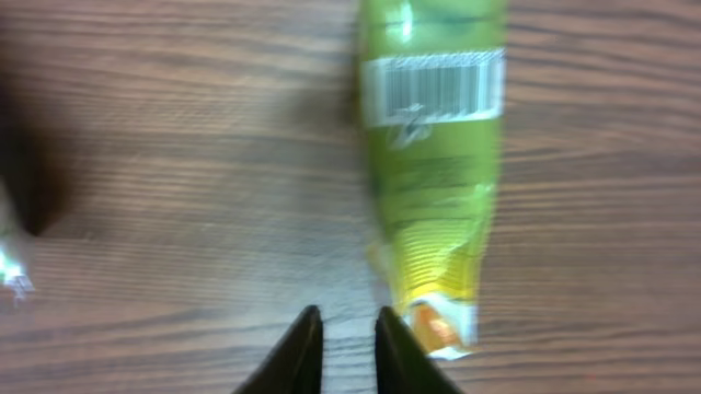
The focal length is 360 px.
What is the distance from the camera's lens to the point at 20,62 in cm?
15.5

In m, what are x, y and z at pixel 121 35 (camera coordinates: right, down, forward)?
(-0.098, -0.069, 0.152)

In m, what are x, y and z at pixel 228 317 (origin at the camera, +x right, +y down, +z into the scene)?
(-0.062, 0.064, 0.186)

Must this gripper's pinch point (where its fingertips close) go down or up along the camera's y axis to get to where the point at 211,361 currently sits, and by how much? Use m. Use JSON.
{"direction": "down", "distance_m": 0.056}

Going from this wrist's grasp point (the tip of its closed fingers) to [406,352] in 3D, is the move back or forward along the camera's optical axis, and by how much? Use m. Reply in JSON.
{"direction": "back", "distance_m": 0.028}

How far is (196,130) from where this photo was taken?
0.16 metres

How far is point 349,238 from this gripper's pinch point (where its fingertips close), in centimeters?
8.1

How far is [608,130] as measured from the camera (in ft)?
0.53

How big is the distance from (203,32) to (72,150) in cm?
8.4

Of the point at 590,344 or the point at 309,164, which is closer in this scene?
the point at 309,164

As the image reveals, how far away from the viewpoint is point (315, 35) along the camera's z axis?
5.97 inches

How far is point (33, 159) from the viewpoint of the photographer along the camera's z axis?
6.54 inches

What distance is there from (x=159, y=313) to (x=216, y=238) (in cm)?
5.5

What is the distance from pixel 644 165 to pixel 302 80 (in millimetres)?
163

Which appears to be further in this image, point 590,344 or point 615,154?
point 590,344

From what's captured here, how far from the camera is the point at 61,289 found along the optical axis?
18.3 cm

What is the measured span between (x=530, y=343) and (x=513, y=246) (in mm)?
57

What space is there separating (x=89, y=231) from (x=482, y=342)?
0.21 m

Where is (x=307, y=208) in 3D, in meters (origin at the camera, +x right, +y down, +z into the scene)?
(-0.019, 0.006, 0.171)

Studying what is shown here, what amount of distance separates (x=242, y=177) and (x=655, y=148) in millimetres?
192

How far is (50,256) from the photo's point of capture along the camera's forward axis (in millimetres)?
178

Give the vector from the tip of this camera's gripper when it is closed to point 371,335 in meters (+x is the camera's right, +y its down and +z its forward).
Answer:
(0.013, 0.039, 0.093)

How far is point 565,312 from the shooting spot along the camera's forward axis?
0.601ft

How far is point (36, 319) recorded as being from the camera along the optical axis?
0.614 feet
